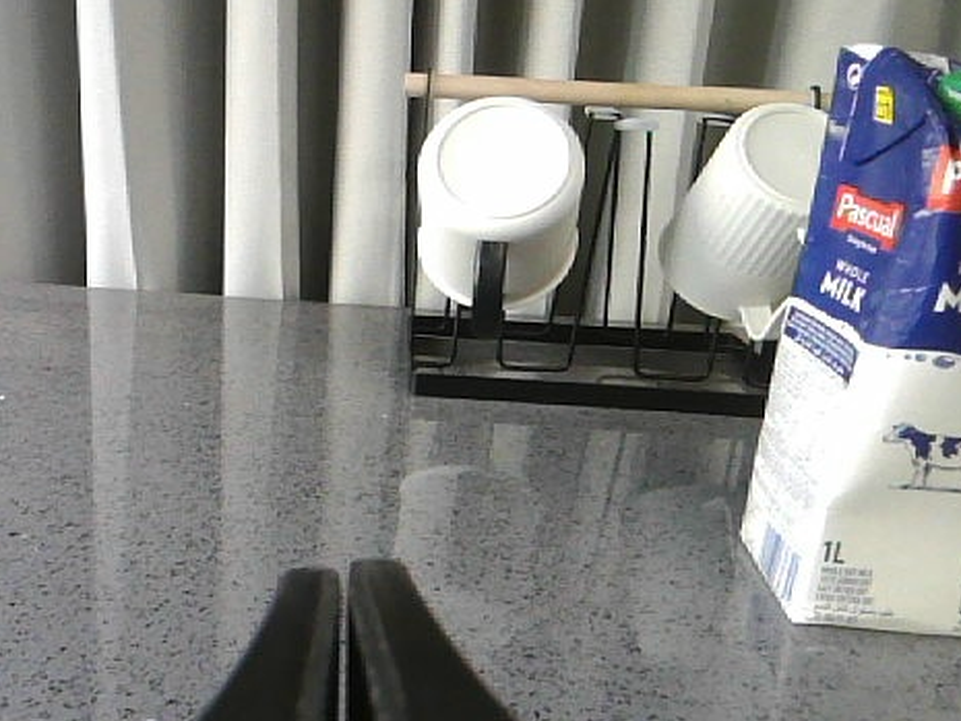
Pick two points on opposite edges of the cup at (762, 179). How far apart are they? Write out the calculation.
True span ≈ 11.5 cm
Endpoints: (704, 310), (796, 106)
Span in the image = √((796 - 704)² + (310 - 106)²) = 224 px
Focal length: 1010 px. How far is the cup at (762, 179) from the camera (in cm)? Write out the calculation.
Depth = focal length × true span / span in the image = 1010 × 11.5 / 224 = 51.9 cm
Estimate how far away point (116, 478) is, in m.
0.46
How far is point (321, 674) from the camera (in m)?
0.09
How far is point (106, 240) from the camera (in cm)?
76.9
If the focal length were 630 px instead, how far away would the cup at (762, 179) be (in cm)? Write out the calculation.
Depth = focal length × true span / span in the image = 630 × 11.5 / 224 = 32.3 cm
